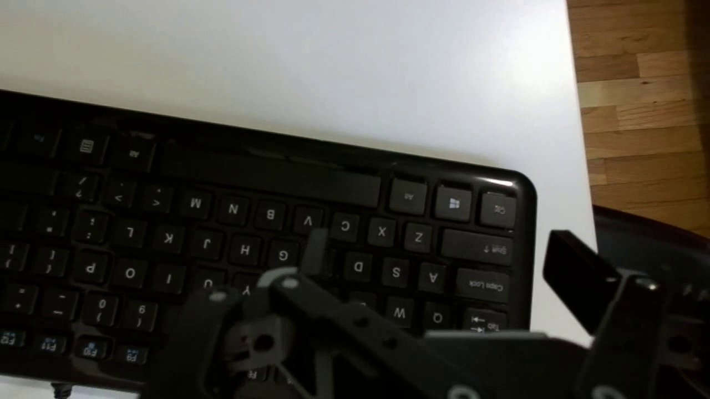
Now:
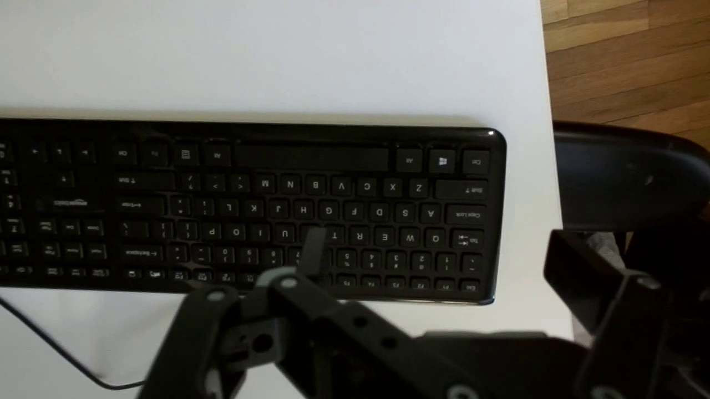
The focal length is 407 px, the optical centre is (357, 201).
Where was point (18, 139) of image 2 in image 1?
out of view
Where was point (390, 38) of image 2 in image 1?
[396, 52]
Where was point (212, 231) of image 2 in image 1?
[90, 268]
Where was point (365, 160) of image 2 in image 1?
[347, 189]
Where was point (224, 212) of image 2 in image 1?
[120, 239]
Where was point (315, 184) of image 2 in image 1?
[270, 213]
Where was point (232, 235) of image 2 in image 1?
[122, 278]
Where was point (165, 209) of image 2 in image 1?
[26, 222]
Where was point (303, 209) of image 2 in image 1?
[244, 249]
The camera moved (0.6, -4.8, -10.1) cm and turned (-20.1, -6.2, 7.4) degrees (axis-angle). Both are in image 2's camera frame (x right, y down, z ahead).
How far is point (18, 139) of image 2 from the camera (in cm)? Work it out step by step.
In image 1: out of view, so can't triangulate
Depth: about 30.7 cm
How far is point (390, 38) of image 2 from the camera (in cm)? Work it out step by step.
In image 1: (396, 52)
Lens distortion: small
Corrected for the turn = (396, 52) rotated by (20.1, 6.2, -7.4) degrees = (421, -156)
Parallax in y = -156 - 38 = -194 px
Pixels from centre = -156 - 201 = -357 px
Depth = (focal length * move down - pixels from centre * move ahead) / parallax = (407 * (-4.8) - (-357) * (-10.1)) / (-194) = (-1953.6 - 3605.7) / (-194) = -5559.3 / (-194) = 28.7 cm
